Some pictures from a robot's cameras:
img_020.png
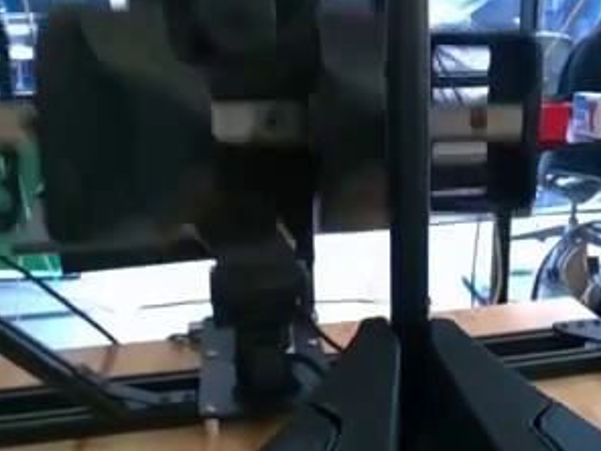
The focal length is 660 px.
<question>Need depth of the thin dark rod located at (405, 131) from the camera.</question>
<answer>roughly 10.0 centimeters</answer>
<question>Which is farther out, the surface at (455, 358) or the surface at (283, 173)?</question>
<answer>the surface at (283, 173)</answer>
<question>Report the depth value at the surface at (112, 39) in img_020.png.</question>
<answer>roughly 16.2 centimeters</answer>
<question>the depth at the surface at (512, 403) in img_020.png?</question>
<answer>roughly 7.3 centimeters</answer>
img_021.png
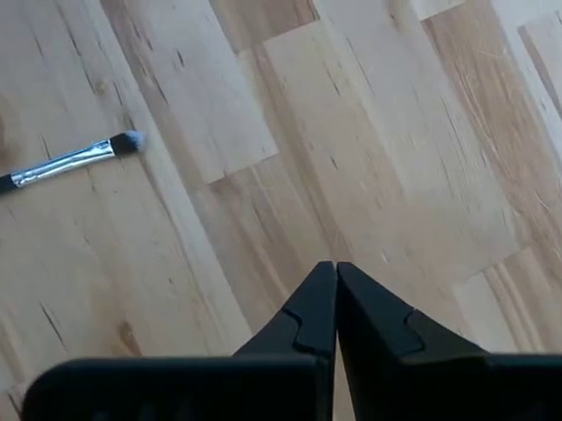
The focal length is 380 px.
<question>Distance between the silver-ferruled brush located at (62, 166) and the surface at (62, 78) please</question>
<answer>roughly 3.9 centimeters</answer>
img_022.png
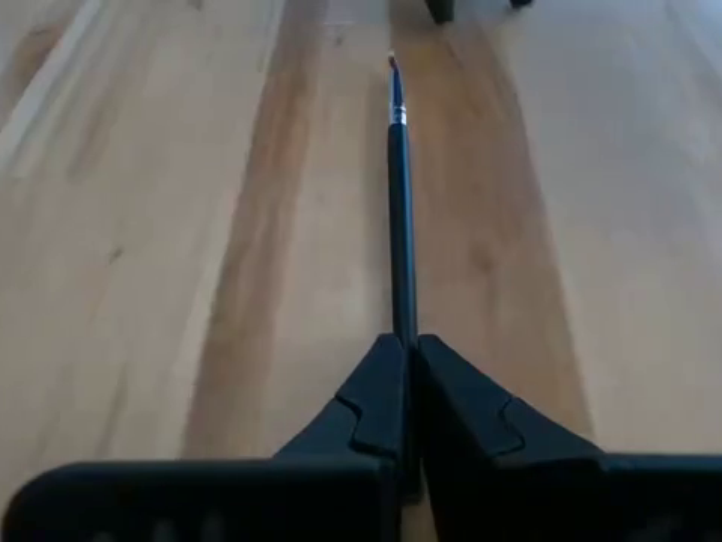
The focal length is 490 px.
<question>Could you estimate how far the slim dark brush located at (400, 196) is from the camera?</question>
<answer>roughly 8.5 centimeters</answer>
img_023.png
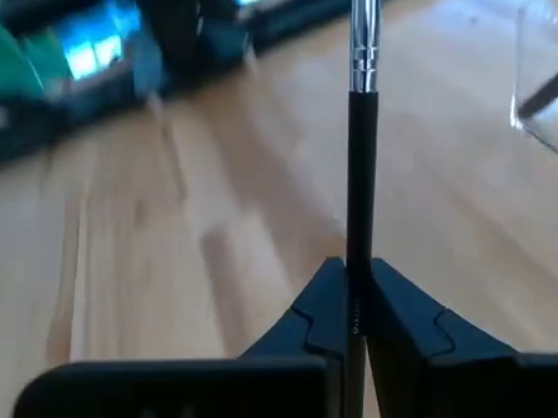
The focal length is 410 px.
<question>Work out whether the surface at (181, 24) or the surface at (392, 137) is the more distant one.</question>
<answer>the surface at (181, 24)</answer>
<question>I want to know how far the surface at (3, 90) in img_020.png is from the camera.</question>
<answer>roughly 17.4 centimeters</answer>
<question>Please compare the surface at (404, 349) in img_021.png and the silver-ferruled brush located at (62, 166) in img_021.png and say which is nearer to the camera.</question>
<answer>the surface at (404, 349) in img_021.png</answer>
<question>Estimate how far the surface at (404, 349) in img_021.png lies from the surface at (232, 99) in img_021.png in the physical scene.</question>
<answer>roughly 13.8 centimeters</answer>
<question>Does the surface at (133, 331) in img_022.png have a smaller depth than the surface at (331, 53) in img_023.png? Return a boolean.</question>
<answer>true</answer>
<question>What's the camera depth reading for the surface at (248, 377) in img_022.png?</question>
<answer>roughly 7.4 centimeters</answer>
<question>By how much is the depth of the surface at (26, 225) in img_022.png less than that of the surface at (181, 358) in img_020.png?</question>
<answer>62.2 centimeters</answer>
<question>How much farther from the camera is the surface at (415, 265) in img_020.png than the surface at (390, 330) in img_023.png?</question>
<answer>2.7 centimeters</answer>
